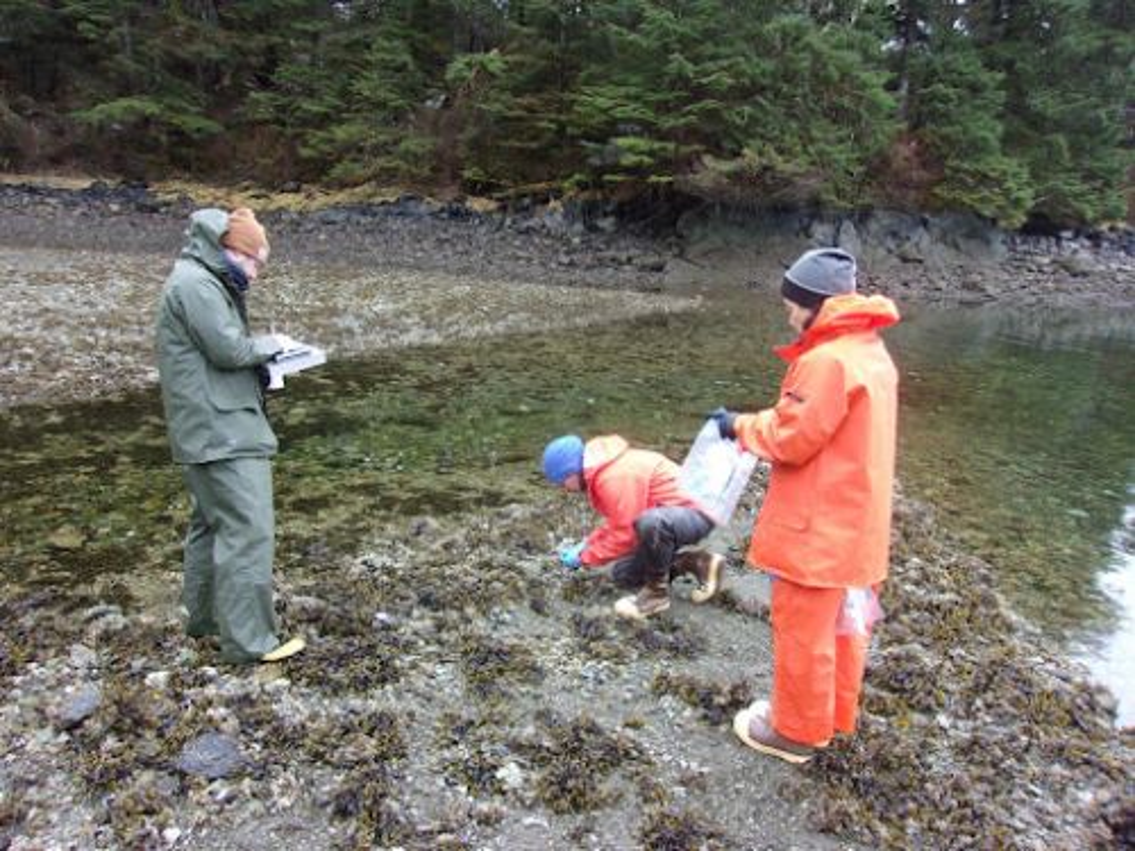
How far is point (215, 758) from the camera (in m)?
4.02
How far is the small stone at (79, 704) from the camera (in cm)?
433.4
